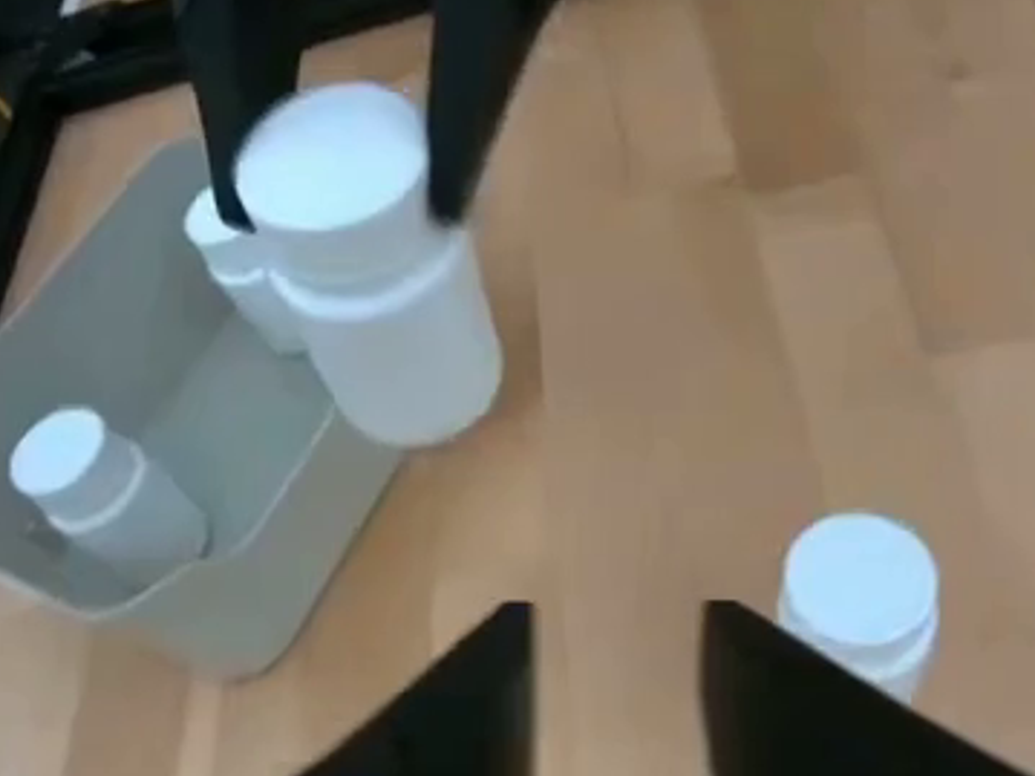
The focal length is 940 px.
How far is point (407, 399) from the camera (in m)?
0.188
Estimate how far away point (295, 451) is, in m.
0.383
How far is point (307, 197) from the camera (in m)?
0.160
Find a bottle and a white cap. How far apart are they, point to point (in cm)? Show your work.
Bottle: at (376, 281), depth ≈ 16.5 cm
White cap: at (332, 160), depth ≈ 16.3 cm
Offset in the image plane ≈ 2.2 cm
Depth offset = 16.5 − 16.3 = 0.2 cm
Total distance = √(offset in the image plane² + depth offset²) = √(2.2² + 0.2²) = 2.2 cm
